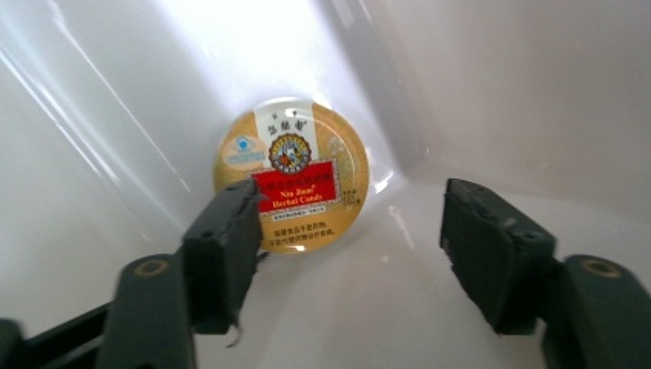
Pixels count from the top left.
Estimate the camera's range to the spot at (407,212). About 18.0 cm.
I want to know how far the round gold tin at (292,176) is from the camera. About 15.0 cm.
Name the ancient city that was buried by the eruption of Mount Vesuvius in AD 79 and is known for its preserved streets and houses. Pompeii was buried by the eruption of Mount Vesuvius in AD 79.
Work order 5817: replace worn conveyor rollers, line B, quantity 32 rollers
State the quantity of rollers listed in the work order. The work order lists 32 rollers.
Depth to the spot at (36,291), please. About 15.9 cm.
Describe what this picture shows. A round gold tin of Nin Jiom Herbal Candy lies in a smooth white container, with two black gripper fingers reaching in from the bottom of the view.
Is the camera more than 30 cm away from the spot at (45,209)? True or false? False.
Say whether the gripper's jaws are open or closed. Open, spread apart
